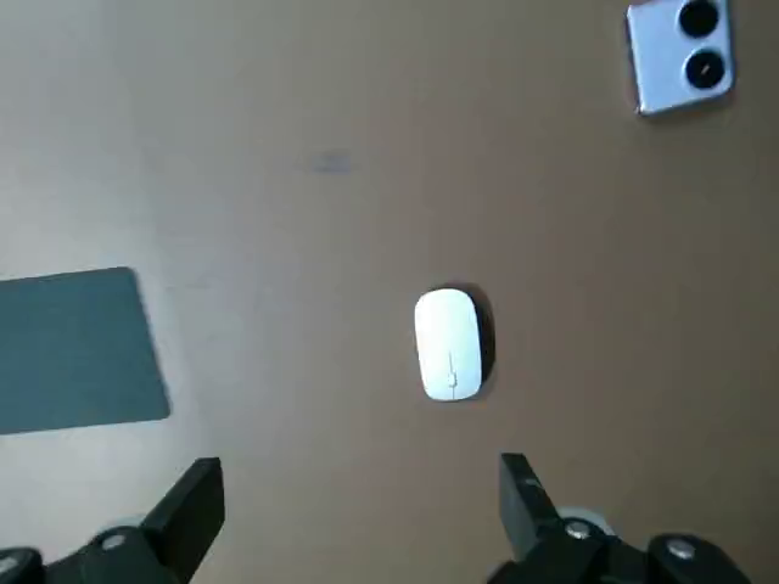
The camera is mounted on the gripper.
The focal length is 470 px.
The length of the white mouse is about 0.111 meters.
Looking through the camera, the white mouse is about 0.448 meters away.
The real-world width of the white mouse is close to 0.058 meters.
